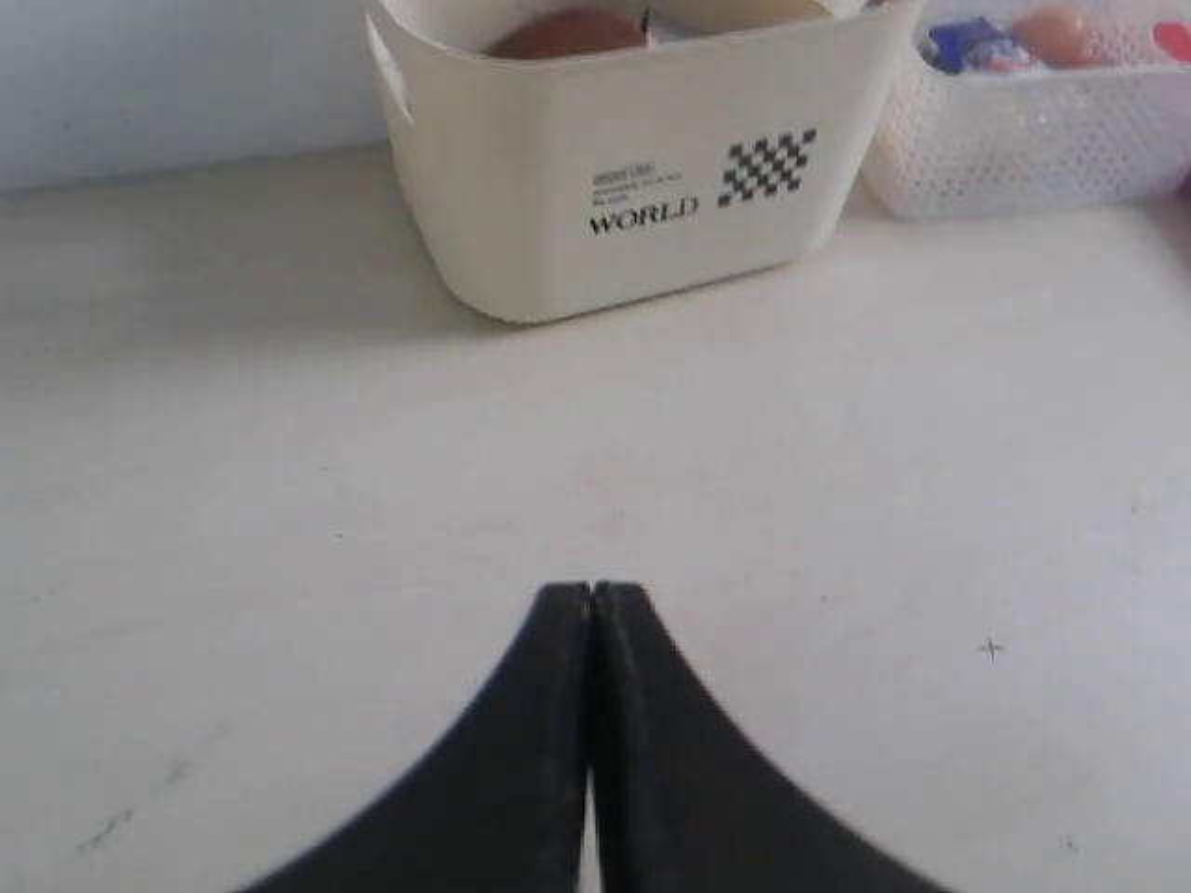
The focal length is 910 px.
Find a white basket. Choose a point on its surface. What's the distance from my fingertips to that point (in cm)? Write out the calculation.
Where the fingertips would meet: at (605, 648), depth ≈ 12.0 cm
White basket: at (564, 186), depth ≈ 38.8 cm
Ahead = object depth − fingertip depth = 38.8 − 12.0 = 26.8 cm
Right of the fingertips ≈ -1.3 cm
Down from the fingertips ≈ -12.4 cm
Distance = √(ahead² + right² + down²) = √(26.8² + (-1.3)² + (-12.4)²) = 29.6 cm
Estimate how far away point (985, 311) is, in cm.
48.0
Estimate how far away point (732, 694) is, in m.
0.345
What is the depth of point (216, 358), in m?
0.445
